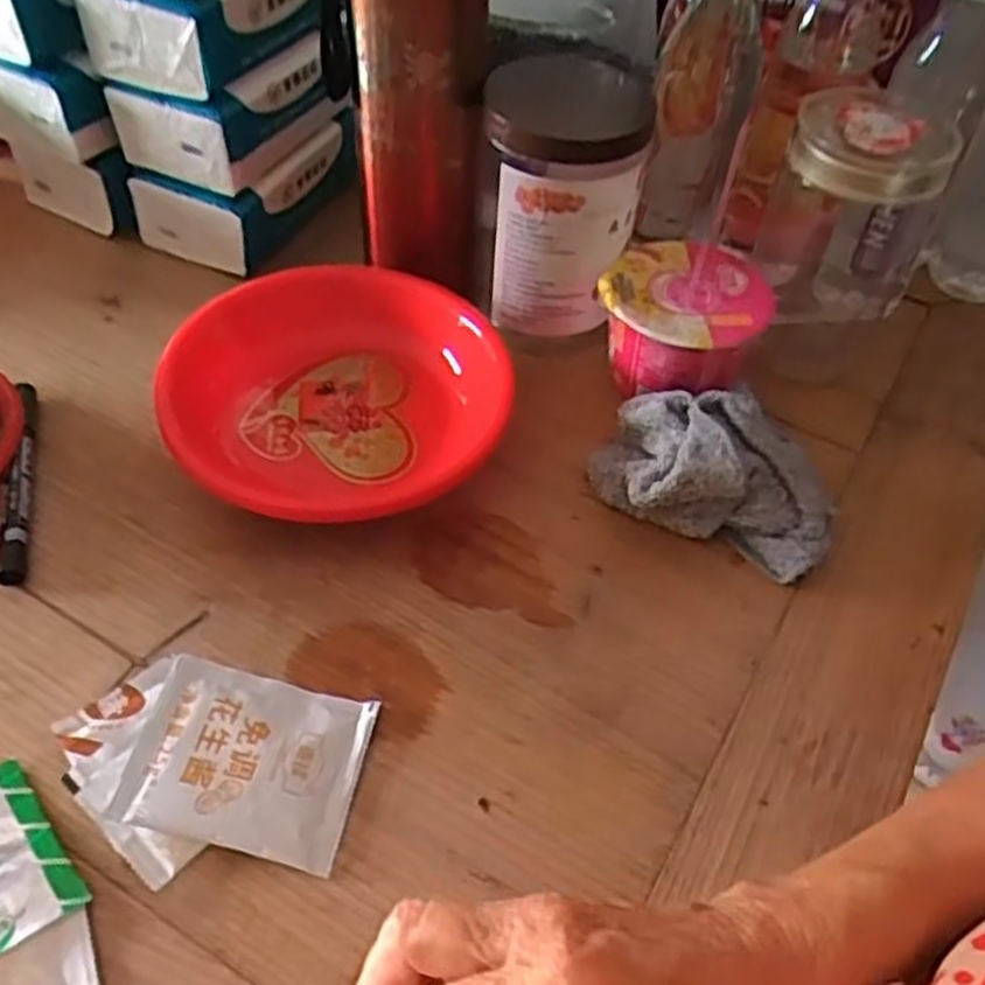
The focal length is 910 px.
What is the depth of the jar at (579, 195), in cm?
55.4
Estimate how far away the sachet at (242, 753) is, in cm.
40.1
